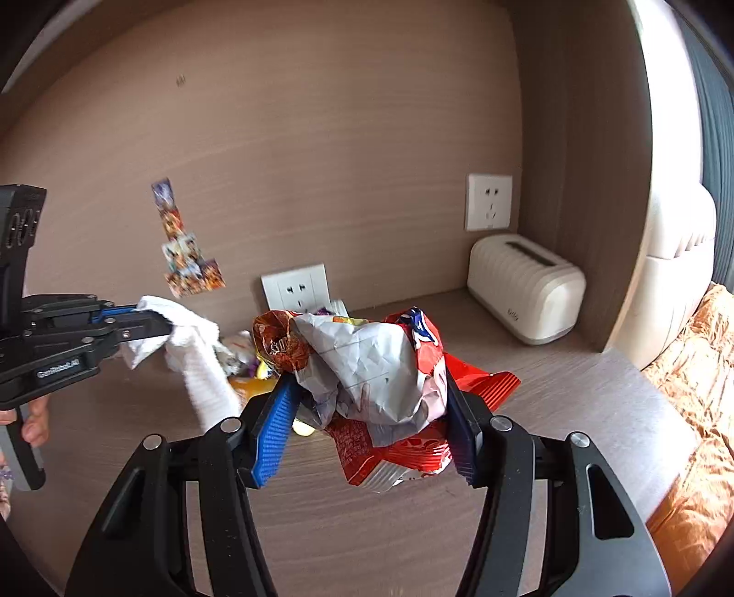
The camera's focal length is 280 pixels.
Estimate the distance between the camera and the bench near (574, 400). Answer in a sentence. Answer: From the lens, the bench near (574, 400) is about 0.234 metres away.
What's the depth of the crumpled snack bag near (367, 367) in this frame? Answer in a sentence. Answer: Measured from the camera, the crumpled snack bag near (367, 367) is 0.086 metres away.
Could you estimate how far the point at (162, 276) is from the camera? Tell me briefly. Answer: The depth at the point at (162, 276) is 0.315 metres.
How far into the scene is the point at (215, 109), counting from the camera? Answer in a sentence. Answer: The range from the camera to the point at (215, 109) is 0.234 metres.
